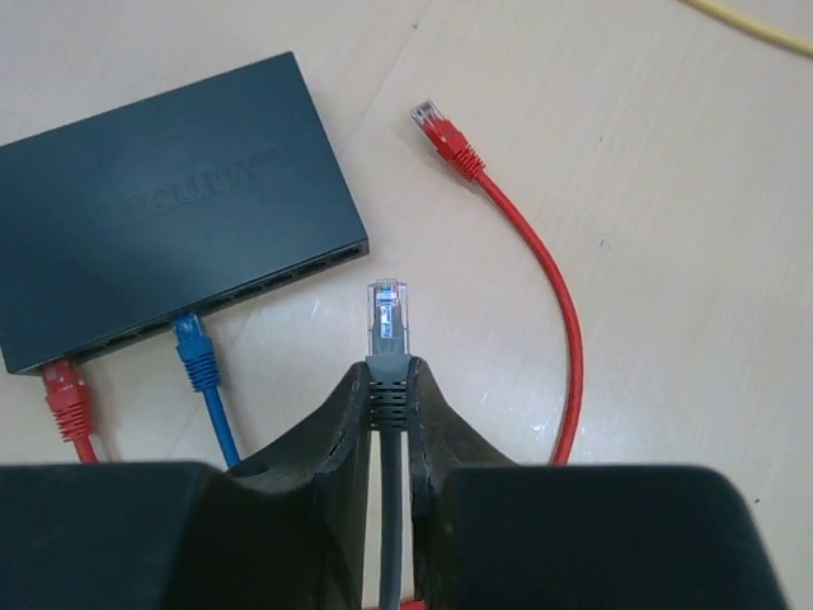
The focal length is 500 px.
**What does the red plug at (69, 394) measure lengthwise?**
~3.9 cm

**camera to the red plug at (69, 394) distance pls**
~21.0 cm

